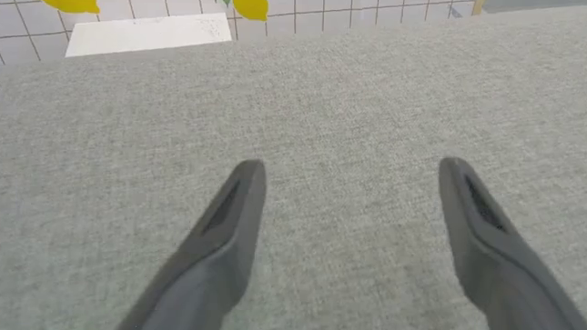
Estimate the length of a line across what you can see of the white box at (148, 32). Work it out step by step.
Actual size ≈ 20.8 cm
Opposite edges: (69, 40), (228, 26)
Size in pixels = sqrt((228 - 69)^2 + (40 - 26)^2) = 160 px
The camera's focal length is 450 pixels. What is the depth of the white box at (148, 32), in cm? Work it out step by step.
Depth = focal length * actual size / size in pixels = 450 * 20.8 / 160 = 58.5 cm
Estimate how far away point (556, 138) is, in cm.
16.0
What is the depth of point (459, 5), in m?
0.770
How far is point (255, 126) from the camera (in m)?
0.162
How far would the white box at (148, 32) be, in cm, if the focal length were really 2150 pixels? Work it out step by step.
Depth = focal length * actual size / size in pixels = 2150 * 20.8 / 160 = 279.5 cm
